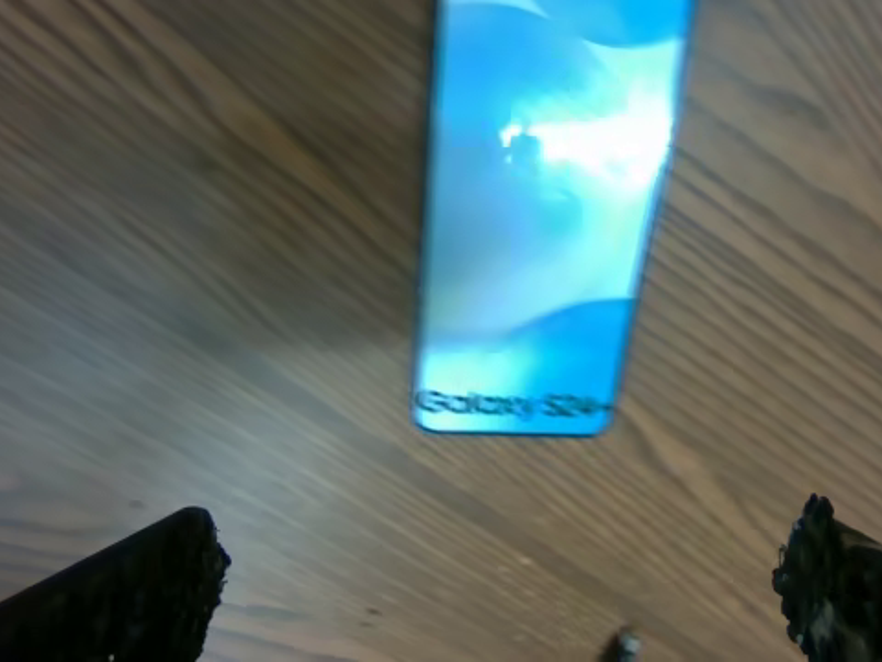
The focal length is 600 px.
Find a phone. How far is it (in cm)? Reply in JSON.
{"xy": [557, 70], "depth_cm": 17.5}
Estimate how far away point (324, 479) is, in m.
0.23
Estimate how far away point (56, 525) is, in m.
0.22
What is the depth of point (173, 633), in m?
0.08
